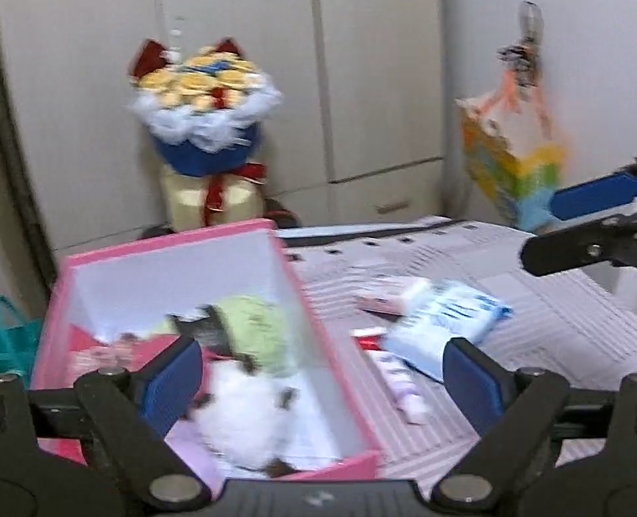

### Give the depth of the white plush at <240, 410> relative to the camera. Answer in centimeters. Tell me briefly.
Its depth is about 33.4cm.

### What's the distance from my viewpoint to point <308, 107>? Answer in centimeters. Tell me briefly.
I'd say 113.1cm.

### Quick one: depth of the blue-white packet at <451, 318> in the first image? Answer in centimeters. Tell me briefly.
Roughly 47.3cm.

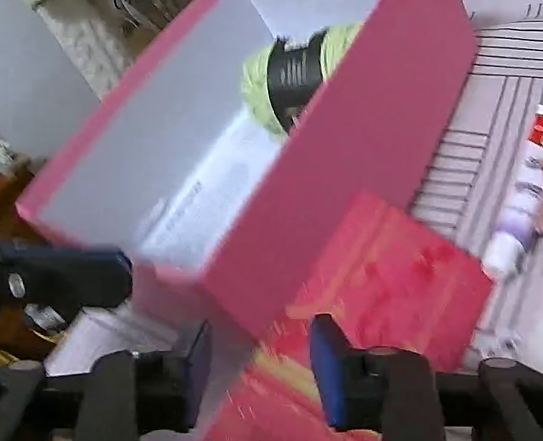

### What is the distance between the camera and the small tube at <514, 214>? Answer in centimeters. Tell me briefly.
That's 26.5cm.

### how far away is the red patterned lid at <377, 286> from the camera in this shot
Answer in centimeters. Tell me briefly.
Approximately 25.1cm.

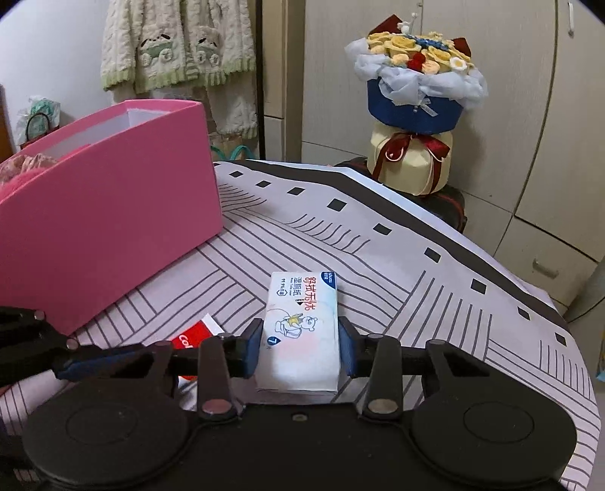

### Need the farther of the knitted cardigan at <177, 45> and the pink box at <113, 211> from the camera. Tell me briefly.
It would be the knitted cardigan.

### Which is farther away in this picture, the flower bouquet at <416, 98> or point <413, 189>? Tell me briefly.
Farther: point <413, 189>

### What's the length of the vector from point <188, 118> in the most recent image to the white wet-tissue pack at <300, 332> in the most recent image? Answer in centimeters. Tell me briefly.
About 15.3cm apart.

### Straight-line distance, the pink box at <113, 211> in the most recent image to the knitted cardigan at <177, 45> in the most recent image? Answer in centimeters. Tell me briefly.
I get 88.5cm.

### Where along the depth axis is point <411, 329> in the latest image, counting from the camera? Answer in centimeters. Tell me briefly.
It's roughly 17.4cm from the lens.

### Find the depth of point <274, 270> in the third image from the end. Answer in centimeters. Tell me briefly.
49.1cm, roughly.

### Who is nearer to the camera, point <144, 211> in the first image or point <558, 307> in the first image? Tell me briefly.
That's point <558, 307> in the first image.

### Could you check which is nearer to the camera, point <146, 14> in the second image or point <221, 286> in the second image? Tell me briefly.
Point <221, 286> in the second image, I think.

